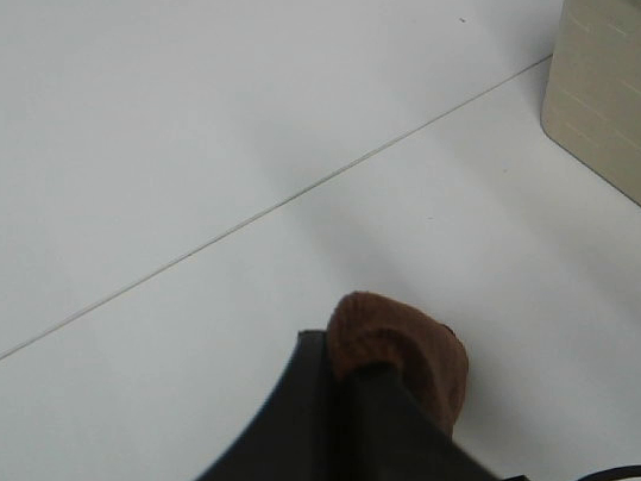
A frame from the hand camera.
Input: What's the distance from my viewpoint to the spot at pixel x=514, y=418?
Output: 0.443 metres
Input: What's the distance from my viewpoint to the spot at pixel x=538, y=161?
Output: 0.545 metres
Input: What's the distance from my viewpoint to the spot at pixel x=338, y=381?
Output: 0.101 metres
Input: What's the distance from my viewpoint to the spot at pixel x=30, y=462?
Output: 0.473 metres
